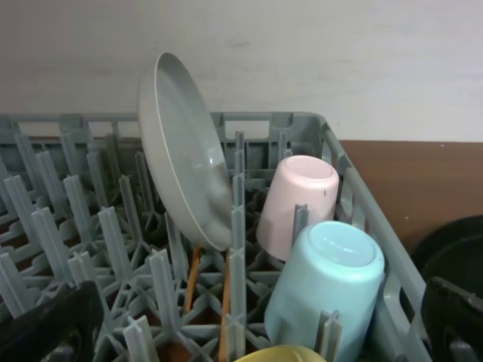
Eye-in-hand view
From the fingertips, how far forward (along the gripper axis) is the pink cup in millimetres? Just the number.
180

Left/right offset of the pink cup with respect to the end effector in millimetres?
right by 36

